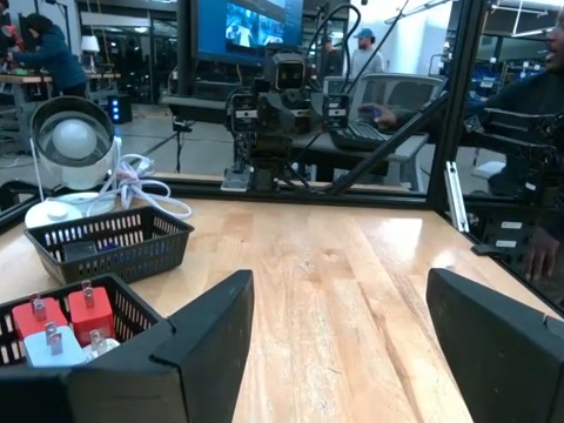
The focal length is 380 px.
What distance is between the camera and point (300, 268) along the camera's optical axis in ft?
1.68

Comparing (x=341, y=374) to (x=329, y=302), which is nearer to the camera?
(x=341, y=374)

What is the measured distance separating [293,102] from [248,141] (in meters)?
0.19

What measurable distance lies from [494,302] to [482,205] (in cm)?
80.5

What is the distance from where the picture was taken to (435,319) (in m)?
0.10

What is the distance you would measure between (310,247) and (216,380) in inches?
19.85

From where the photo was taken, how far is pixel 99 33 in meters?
4.23

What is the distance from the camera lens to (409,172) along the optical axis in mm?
1104

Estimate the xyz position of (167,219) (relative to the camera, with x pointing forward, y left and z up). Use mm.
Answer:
(513, 151, -10)

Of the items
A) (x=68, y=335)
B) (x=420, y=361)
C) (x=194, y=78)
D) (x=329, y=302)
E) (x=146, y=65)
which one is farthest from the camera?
(x=146, y=65)

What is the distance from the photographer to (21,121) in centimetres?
387.5

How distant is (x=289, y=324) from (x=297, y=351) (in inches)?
1.66

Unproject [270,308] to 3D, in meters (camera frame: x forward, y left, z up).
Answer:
(0.419, 0.012, -0.107)

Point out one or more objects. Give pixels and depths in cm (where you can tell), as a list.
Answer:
- person (545,103)
- pale blue block (45,348): 25.8 cm

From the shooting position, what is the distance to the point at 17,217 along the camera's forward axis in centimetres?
60.0

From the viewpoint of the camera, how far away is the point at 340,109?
23.86 inches

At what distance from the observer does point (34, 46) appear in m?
3.36

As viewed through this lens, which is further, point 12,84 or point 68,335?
point 12,84
